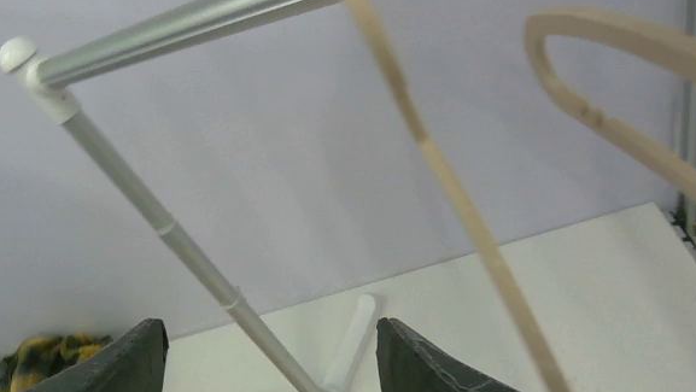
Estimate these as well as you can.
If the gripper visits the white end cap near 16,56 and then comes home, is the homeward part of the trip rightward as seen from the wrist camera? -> Yes
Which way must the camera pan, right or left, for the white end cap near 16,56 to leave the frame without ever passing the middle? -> Right
